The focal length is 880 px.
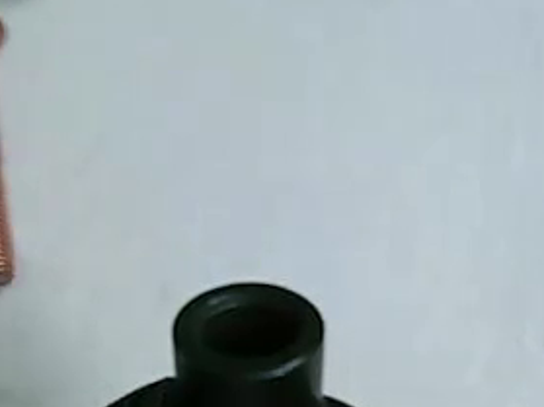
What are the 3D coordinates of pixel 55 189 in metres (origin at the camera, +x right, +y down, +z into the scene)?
(-0.054, -0.003, 0.222)

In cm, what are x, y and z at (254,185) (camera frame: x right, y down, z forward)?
(-0.5, -0.5, 23.1)

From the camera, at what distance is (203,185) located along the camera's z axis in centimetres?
22.9

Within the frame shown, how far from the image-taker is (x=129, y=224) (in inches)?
8.66

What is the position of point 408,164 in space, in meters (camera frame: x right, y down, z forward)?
(0.037, -0.011, 0.242)

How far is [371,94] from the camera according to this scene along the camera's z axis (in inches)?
9.93

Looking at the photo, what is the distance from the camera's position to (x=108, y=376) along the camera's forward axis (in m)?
0.200

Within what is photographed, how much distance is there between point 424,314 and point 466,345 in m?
0.013

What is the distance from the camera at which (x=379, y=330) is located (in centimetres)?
21.6

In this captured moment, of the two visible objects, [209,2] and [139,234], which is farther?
[209,2]

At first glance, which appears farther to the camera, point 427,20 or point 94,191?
point 427,20

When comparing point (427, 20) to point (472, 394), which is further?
point (427, 20)

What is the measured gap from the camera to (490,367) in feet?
0.707

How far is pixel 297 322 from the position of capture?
11.9 cm

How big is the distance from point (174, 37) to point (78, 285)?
8.0cm

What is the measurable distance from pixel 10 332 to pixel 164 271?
39 mm

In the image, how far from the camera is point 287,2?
0.866ft

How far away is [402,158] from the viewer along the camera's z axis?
24.3 centimetres

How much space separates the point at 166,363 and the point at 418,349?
0.204 feet

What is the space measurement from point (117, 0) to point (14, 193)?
68mm

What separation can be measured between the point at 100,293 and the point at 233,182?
4.6cm
